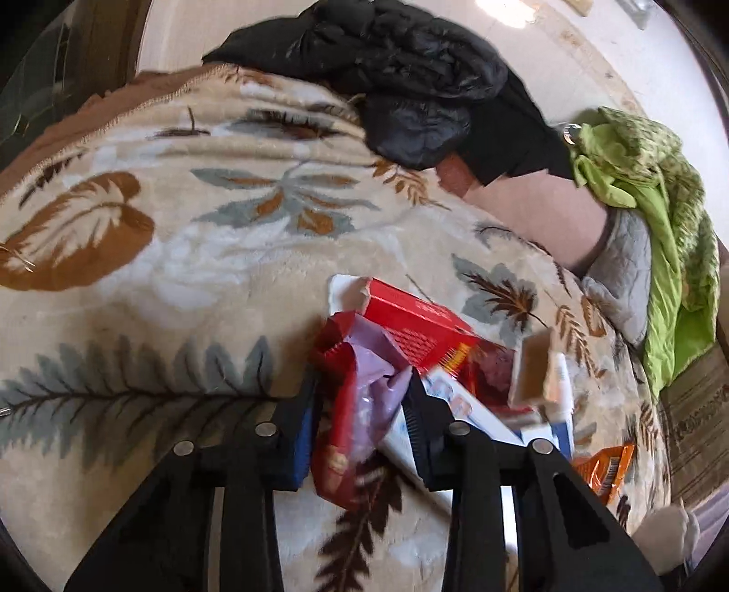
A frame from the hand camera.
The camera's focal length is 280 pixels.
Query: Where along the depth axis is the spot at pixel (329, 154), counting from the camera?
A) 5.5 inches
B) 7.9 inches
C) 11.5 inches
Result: C)
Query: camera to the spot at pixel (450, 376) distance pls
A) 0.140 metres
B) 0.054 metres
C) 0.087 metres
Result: A)
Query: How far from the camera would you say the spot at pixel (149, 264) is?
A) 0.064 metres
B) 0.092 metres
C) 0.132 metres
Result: C)
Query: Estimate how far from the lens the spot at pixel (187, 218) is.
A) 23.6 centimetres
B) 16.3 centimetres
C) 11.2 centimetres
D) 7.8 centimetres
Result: B)
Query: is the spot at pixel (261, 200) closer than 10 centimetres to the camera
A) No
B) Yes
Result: A)
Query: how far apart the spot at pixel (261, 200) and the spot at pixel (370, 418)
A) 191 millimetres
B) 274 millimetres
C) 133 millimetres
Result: A)
